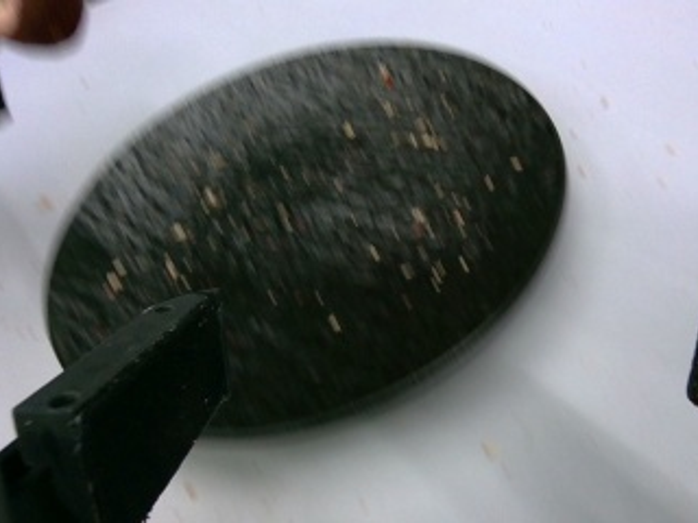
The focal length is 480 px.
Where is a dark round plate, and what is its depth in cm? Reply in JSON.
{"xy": [341, 190], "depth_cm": 20.6}
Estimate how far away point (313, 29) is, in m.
0.324
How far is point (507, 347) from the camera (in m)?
0.159
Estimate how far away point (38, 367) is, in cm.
18.8
